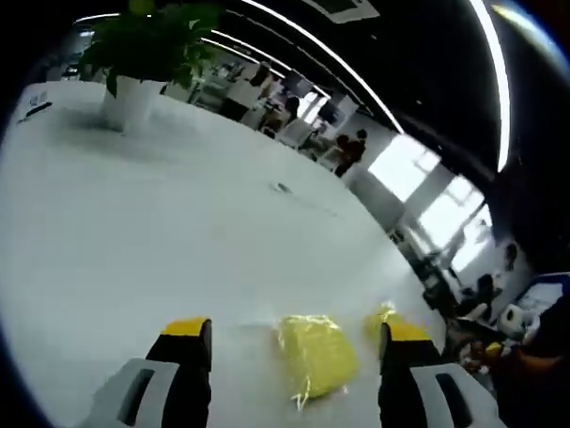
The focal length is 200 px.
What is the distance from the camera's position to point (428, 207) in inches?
149.11

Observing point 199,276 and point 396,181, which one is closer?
point 199,276

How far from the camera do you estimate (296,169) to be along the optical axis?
0.78 metres

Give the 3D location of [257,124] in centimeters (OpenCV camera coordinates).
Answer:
(-42.7, -136.8, 281.5)

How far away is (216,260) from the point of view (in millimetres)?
229

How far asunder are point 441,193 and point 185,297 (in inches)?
201.38

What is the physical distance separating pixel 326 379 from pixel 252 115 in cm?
303.3

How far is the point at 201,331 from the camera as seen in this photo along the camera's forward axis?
7.8cm

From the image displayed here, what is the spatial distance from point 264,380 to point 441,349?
62.8cm

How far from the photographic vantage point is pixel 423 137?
12.673ft

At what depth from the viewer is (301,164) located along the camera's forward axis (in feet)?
3.04

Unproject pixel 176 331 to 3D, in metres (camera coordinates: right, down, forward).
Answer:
(-0.054, 0.055, 0.074)

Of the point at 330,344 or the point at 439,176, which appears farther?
the point at 439,176

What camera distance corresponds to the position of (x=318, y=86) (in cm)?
570.1

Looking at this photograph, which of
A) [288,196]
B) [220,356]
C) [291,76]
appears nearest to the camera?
[220,356]

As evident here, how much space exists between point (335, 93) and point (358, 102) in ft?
2.50

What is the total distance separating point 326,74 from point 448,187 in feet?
15.01

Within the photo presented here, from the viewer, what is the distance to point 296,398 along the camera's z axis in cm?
13.3

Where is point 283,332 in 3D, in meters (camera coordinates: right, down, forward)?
(-0.003, 0.114, 0.168)

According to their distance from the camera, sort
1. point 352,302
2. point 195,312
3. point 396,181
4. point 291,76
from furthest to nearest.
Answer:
point 396,181 > point 291,76 > point 352,302 > point 195,312

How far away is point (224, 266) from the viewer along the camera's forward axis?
9.03 inches

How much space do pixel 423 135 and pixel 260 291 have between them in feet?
17.74

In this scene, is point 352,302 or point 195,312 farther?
point 352,302
